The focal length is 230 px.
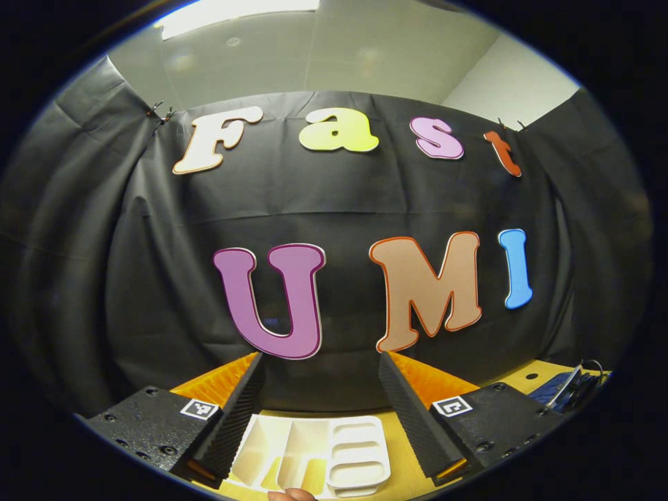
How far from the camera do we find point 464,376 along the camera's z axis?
1.555 ft

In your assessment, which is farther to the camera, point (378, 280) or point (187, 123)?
point (187, 123)

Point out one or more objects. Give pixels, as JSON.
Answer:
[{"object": "schoolbag", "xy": [562, 390]}]

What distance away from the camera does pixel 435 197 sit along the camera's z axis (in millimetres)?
538

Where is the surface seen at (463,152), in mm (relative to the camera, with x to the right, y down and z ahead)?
(444, -378, 599)

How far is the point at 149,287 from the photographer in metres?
0.427

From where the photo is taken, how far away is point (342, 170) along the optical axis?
0.534m

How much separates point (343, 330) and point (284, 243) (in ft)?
0.830

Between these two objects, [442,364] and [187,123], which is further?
[187,123]

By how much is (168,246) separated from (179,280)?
109mm

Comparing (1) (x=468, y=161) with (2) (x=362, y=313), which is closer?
(2) (x=362, y=313)

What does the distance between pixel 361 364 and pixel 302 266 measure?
29.7cm

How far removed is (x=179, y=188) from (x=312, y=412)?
823 mm

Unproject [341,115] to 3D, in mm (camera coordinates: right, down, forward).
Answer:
(30, -491, 595)

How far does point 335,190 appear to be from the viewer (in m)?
0.518

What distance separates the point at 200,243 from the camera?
18.97 inches

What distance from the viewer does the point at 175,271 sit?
1.491ft

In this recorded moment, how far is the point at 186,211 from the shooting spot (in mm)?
499
